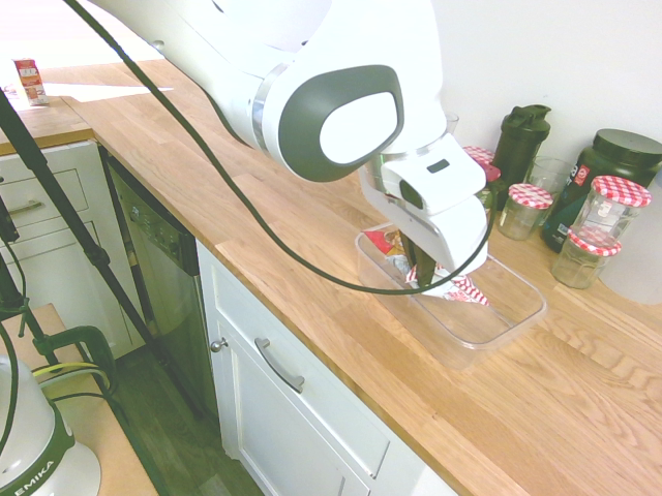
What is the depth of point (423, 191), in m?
0.354
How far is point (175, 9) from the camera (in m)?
0.304
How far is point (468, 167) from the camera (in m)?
0.361
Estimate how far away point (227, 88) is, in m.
0.358
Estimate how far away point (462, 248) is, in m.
0.374
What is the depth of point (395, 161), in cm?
37.4
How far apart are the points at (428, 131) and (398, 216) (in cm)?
12.2
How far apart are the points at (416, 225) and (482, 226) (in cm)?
7.5
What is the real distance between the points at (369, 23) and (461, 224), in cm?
18.3
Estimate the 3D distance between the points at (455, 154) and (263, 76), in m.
0.184
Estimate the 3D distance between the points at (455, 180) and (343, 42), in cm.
14.7
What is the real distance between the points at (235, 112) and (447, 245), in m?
0.227
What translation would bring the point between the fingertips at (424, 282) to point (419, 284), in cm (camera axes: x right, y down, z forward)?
-0.9, 0.2, -1.0
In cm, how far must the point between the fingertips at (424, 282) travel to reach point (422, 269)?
4.4
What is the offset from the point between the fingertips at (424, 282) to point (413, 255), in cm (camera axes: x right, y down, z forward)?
-2.3, -3.6, -3.8
